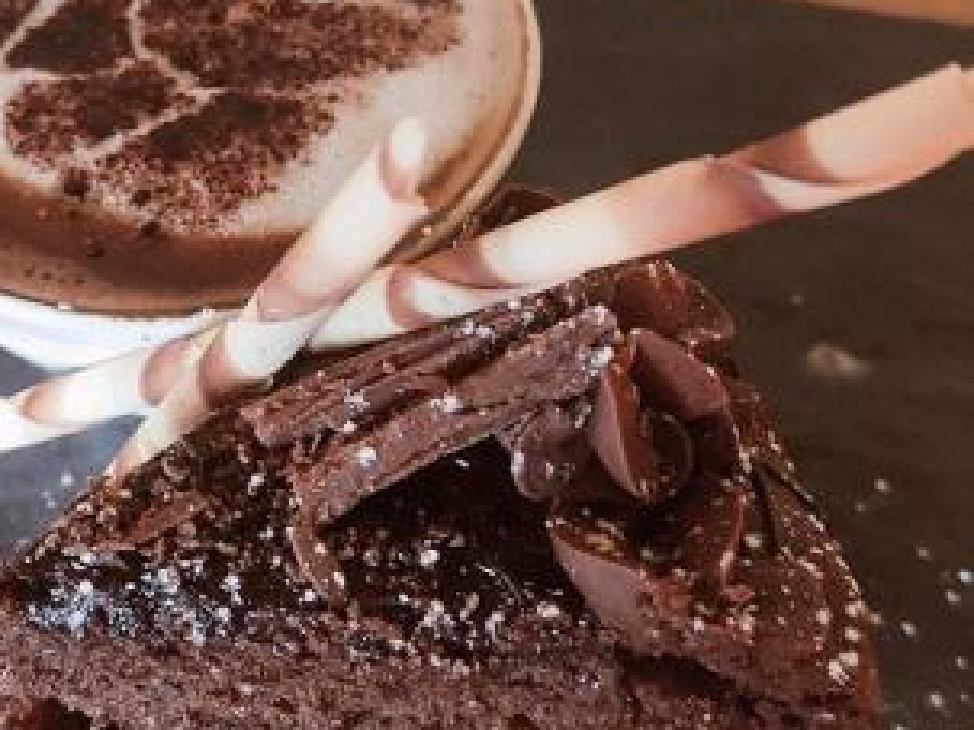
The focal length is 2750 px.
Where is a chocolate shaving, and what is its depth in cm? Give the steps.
Pixel: (454, 416)
Endpoints: (297, 506), (612, 329)
Apparent size = √((612 − 297)² + (506 − 329)²) = 361 px
Real size ≈ 4.3 cm
Distance = focal length × real size / apparent size = 2750 × 4.3 / 361 = 32.8 cm
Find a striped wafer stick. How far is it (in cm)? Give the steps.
Pixel: (294, 294)
Endpoints: (123, 474), (425, 133)
Apparent size = √((425 − 123)² + (474 − 133)²) = 456 px
Real size ≈ 5.3 cm
Distance = focal length × real size / apparent size = 2750 × 5.3 / 456 = 32.0 cm
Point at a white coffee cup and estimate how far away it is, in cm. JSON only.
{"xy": [33, 316], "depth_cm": 36.6}
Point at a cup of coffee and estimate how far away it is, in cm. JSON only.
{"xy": [143, 62], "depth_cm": 39.0}
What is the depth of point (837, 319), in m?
0.438
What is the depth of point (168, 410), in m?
0.341
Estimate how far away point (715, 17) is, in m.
0.487
